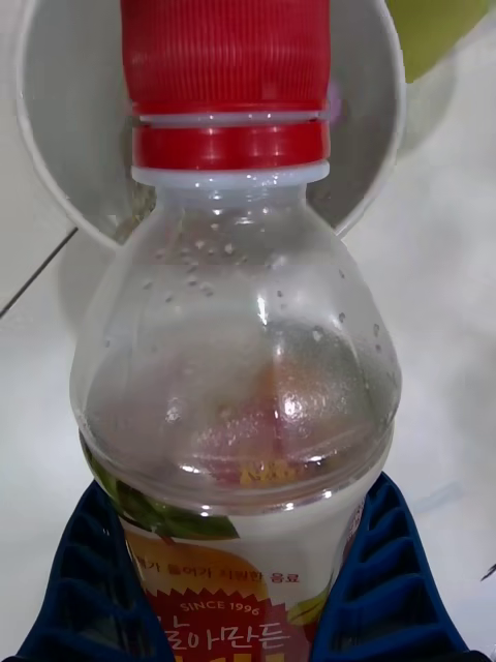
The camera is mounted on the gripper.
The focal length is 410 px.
(1) please estimate depth for the surface at <18, 474>
Solution: 42.3 centimetres
(2) Depth to the surface at <404, 163>, please.
Solution: 45.4 centimetres
(3) What's the spatial distance between the surface at <477, 111> and the surface at <404, 163>?
Solution: 10.7 centimetres
(4) Please compute the straight-line distance between the surface at <39, 487> and the surface at <479, 590>.
Solution: 51.2 centimetres
